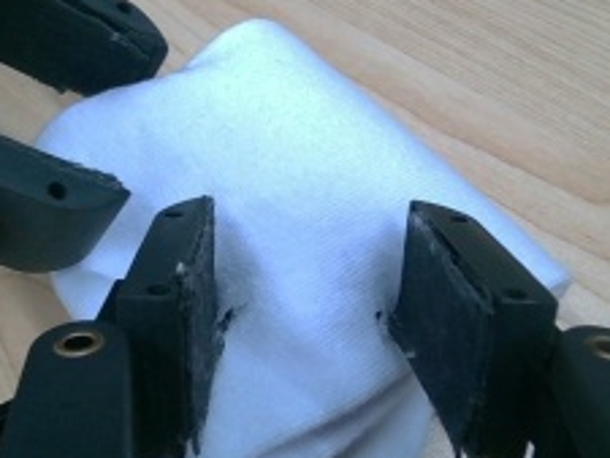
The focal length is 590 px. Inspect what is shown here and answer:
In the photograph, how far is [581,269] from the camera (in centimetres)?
14.3

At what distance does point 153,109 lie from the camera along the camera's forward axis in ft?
0.38

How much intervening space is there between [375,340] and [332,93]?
2.04 inches

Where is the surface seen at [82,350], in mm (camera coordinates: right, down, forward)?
(-25, 13, 63)

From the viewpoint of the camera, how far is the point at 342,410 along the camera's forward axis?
91 mm

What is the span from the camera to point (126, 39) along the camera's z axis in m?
0.12

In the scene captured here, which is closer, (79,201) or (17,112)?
(79,201)

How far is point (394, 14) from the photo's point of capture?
193 millimetres

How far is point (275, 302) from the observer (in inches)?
3.67

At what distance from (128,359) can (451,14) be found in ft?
0.55

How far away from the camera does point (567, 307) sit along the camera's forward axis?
138mm

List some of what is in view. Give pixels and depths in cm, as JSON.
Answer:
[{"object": "cloth", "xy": [299, 177], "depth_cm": 10.6}]

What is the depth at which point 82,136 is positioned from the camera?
0.372ft

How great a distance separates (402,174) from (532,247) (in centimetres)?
2.5

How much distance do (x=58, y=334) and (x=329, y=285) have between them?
0.139 ft

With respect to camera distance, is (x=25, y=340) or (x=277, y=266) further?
(x=25, y=340)

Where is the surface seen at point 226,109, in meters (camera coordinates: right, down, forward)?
(-0.016, -0.024, 0.117)
